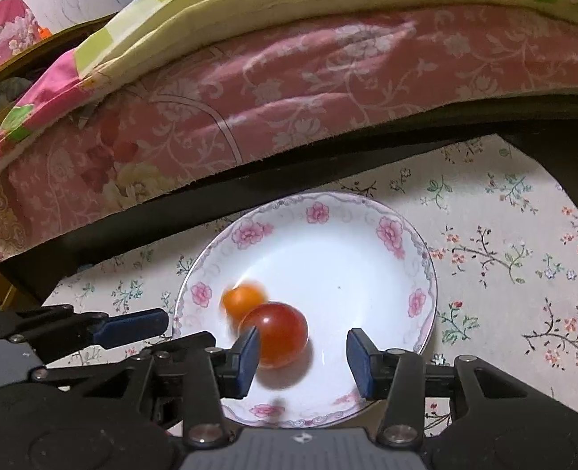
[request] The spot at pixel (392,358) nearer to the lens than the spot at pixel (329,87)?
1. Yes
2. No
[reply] 1
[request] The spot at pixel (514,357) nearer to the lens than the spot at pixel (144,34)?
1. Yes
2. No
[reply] 1
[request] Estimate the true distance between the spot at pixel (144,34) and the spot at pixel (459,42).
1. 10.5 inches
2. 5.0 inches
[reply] 1
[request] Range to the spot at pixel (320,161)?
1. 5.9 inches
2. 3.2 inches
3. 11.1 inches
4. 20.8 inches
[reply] 3
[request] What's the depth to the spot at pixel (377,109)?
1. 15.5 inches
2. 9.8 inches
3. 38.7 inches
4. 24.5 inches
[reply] 2
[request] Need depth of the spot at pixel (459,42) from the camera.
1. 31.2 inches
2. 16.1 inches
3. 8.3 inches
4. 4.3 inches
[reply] 3
